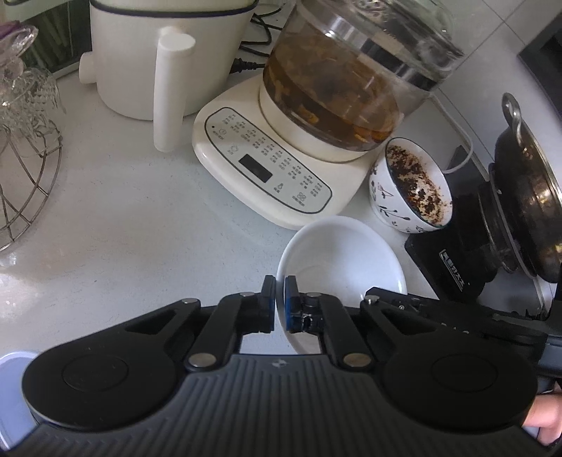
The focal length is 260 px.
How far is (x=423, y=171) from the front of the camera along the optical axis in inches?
12.94

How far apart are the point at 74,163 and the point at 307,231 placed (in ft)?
0.772

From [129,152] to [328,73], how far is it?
203 millimetres

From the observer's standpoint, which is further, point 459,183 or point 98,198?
point 459,183

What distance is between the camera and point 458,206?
1.352ft

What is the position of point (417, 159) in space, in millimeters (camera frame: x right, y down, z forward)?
(189, -86, 324)

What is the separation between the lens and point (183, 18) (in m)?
0.146

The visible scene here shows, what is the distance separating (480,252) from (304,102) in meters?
0.418

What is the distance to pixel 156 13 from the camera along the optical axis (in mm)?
134

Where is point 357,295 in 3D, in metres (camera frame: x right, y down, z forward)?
(0.065, 0.063, 0.209)

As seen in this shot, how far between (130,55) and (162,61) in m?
0.069

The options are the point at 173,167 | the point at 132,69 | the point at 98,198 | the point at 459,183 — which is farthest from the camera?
the point at 459,183

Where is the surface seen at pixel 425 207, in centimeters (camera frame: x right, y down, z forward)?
(20.1, -1.9, 32.7)

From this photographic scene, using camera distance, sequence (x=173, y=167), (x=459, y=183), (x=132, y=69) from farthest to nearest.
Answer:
1. (x=459, y=183)
2. (x=173, y=167)
3. (x=132, y=69)

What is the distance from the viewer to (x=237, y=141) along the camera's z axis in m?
0.237

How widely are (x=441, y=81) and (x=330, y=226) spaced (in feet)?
0.569

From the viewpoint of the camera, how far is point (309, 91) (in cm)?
21.0

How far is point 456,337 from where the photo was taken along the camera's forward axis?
6.1cm

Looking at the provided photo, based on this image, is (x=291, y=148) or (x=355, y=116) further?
(x=291, y=148)

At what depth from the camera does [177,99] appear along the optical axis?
173mm

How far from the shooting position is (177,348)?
0.069m

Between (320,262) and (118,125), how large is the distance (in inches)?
9.91

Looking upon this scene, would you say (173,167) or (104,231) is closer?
(104,231)
